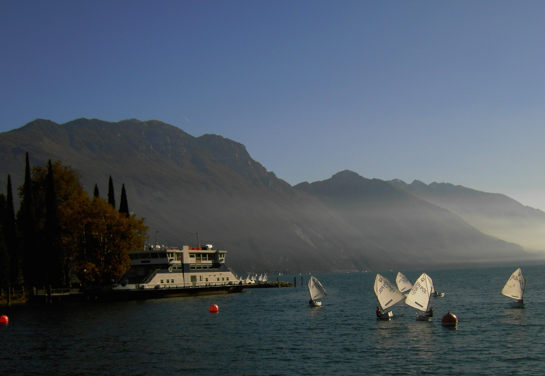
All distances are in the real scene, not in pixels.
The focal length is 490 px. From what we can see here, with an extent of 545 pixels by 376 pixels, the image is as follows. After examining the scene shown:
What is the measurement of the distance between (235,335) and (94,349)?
13.7 metres

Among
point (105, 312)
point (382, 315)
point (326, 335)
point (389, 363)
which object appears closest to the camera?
point (389, 363)

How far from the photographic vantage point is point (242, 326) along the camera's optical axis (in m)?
55.3

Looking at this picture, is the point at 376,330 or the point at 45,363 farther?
the point at 376,330

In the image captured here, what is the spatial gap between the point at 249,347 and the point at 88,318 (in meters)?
30.5

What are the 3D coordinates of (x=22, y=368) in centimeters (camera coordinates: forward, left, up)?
(3556, 1802, -1299)

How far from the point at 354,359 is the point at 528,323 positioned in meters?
26.3

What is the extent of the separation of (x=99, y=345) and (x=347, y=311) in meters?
36.1

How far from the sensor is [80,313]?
70250 millimetres

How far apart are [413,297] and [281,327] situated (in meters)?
15.2

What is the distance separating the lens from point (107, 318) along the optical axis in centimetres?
6341

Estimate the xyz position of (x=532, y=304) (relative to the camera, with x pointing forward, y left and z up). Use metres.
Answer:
(70.81, -37.32, -16.74)

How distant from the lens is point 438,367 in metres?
33.5

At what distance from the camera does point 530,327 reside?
49500 mm

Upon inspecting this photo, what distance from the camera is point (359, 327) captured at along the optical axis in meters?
51.8

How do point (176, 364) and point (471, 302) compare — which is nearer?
point (176, 364)

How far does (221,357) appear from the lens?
38094 millimetres

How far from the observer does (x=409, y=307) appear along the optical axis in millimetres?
67250

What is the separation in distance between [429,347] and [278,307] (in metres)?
40.8

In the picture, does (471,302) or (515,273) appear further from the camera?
(471,302)

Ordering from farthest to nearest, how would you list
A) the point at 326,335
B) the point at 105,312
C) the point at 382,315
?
the point at 105,312 > the point at 382,315 > the point at 326,335

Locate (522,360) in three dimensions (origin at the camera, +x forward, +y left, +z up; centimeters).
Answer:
(3519, -1785, -1226)

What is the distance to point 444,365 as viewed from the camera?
34000 mm
